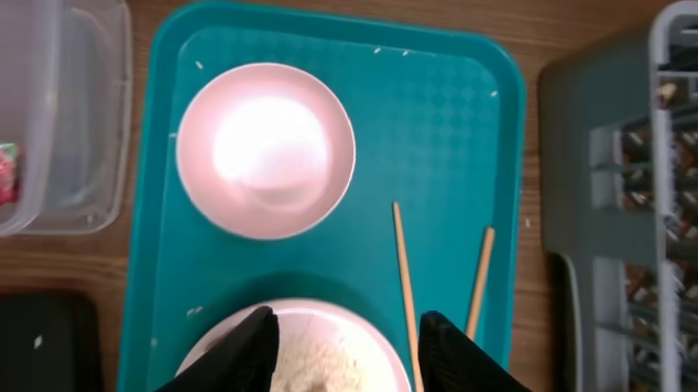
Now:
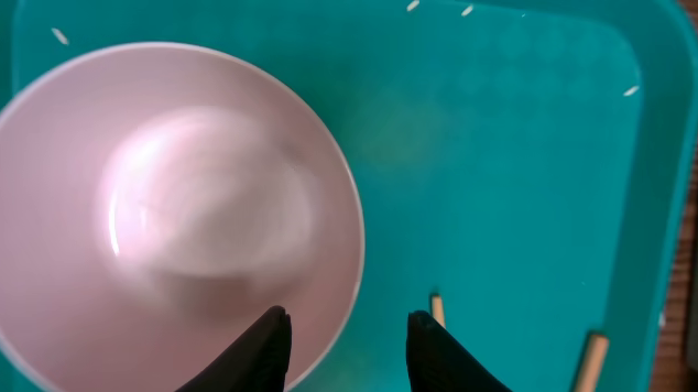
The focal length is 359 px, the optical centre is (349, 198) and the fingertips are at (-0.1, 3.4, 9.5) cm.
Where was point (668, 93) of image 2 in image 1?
[510, 93]
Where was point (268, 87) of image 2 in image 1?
[309, 82]
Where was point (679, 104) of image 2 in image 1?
[515, 98]
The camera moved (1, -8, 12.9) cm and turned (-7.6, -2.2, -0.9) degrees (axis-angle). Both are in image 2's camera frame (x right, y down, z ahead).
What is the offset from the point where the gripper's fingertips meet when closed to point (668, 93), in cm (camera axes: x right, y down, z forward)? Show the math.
Same point in image 1: (510, 93)
Lens distortion: small
Corrected for the turn = (510, 93) rotated by (7.6, 2.2, 0.9) degrees = (538, 39)
Parallax in x = 538 − 668 = -130 px
Pixels from centre = 538 − 349 = 189 px
Depth = (focal length × move right − pixels from centre × move ahead) / parallax = (359 × 1 − 189 × 12.9) / (-130) = (359 − 2438.1) / (-130) = -2079.1 / (-130) = 16.0 cm
Right of the camera ≈ 14.4 cm
Down from the camera ≈ -4.8 cm
Offset = (right, down, depth) − fingertips = (14.4, -4.8, 16.0) − (-0.1, 3.4, 9.5) = (14.5, -8.2, 6.5) cm
Is that point where the fingertips would close? no
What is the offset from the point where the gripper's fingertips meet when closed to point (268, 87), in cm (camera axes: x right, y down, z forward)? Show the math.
Same point in image 1: (309, 82)
Lens distortion: small
Corrected for the turn = (309, 82) rotated by (7.6, 2.2, 0.9) degrees = (323, 27)
Parallax in y = 27 − 87 = -60 px
Pixels from centre = 27 − 198 = -171 px
Depth = (focal length × move down − pixels from centre × move ahead) / parallax = (359 × (-8) − (-171) × 12.9) / (-60) = (-2872 − (-2205.9)) / (-60) = -666.1 / (-60) = 11.1 cm
Right of the camera = (x − centre x) × depth / focal length = (268 − 349) × 11.1 / 359 = -2.5 cm
Down from the camera = (y − centre y) × depth / focal length = (87 − 198) × 11.1 / 359 = -3.4 cm
Offset = (right, down, depth) − fingertips = (-2.5, -3.4, 11.1) − (-0.1, 3.4, 9.5) = (-2.4, -6.8, 1.6) cm
Is that point where the fingertips would close? no
